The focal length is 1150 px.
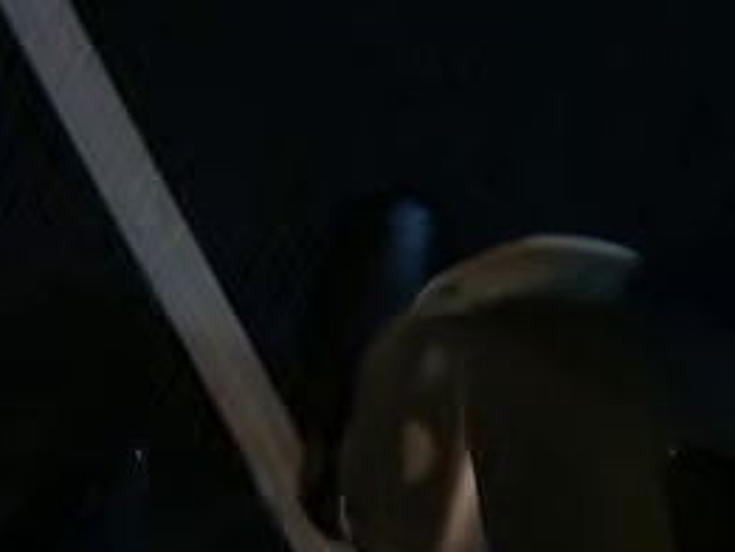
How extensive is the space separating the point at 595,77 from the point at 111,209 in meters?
0.26

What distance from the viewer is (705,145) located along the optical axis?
0.62m

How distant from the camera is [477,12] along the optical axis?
59.8cm

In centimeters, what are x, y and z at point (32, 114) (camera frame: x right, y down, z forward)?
(-16.8, -8.1, 57.6)

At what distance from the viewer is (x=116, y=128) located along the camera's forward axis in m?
0.58

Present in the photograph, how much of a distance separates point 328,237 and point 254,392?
0.09 meters

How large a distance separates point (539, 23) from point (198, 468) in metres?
0.29

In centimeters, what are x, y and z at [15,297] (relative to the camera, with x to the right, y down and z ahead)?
(-18.0, 1.1, 58.2)

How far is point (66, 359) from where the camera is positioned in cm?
58.6

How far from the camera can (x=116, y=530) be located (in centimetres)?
9.5

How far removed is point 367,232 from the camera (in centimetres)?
60.0

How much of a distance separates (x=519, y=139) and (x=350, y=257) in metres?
0.11

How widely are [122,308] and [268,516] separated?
13.3 cm

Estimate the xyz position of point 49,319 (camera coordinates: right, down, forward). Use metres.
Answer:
(-0.164, 0.023, 0.585)

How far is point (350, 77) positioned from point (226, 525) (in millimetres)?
242

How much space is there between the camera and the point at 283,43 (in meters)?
0.59

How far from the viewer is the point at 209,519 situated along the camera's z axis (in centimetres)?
59.6

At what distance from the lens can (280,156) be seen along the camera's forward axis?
592mm
